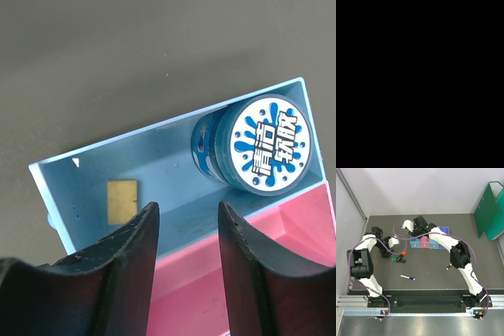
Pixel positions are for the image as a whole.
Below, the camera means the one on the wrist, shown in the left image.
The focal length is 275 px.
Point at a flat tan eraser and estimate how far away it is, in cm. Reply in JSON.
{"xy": [122, 200], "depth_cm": 20.4}
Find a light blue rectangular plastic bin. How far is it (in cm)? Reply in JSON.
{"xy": [161, 178], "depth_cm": 22.3}
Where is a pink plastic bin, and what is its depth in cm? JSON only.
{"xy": [300, 232], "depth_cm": 24.7}
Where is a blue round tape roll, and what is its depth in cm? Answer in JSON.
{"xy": [269, 143], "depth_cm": 17.1}
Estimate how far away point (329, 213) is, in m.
0.202
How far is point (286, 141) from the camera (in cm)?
17.5
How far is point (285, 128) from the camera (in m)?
0.173
